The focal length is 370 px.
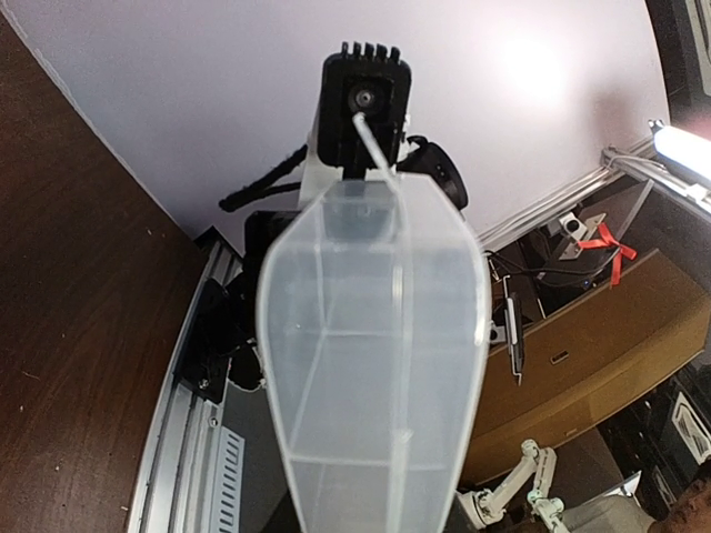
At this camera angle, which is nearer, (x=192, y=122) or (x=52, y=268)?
(x=52, y=268)

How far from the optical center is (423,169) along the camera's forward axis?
251 mm

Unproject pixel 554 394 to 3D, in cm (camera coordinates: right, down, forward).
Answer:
(134.5, 83.4, 234.3)

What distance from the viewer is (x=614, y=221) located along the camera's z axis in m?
0.531

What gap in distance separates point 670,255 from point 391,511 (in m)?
3.472

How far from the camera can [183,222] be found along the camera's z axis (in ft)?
1.941

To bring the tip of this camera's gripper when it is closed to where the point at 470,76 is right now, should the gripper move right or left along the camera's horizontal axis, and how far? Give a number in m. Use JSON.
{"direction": "right", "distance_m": 0.166}

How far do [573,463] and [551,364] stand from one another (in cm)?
163.7

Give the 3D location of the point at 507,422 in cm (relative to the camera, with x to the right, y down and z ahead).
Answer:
(101.2, 103.8, 241.4)

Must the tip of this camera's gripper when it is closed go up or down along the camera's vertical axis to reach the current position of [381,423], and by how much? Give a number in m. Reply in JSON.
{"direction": "up", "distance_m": 0.029}

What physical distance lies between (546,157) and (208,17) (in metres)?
0.613

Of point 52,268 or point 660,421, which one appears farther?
point 660,421

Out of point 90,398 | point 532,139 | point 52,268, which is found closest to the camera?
point 90,398

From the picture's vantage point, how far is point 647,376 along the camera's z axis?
222.7 centimetres

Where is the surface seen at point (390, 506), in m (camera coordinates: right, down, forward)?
(0.005, 0.044, 0.063)

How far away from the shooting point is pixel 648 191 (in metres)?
0.476

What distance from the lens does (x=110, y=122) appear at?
1.555ft

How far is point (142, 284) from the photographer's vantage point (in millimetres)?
404

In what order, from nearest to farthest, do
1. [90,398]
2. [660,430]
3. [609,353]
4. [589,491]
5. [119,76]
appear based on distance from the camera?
1. [90,398]
2. [119,76]
3. [609,353]
4. [589,491]
5. [660,430]

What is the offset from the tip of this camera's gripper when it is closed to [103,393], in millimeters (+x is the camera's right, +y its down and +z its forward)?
(-247, 56, 188)

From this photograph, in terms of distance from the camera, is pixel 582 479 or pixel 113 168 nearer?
pixel 113 168

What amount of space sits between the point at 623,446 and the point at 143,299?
16.593ft

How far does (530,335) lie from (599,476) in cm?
190.1

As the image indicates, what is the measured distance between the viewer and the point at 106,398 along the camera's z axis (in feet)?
0.924

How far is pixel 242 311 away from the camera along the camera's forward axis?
417 millimetres

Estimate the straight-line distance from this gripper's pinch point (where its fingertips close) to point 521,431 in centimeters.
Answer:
267.7

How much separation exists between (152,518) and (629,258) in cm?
68.3
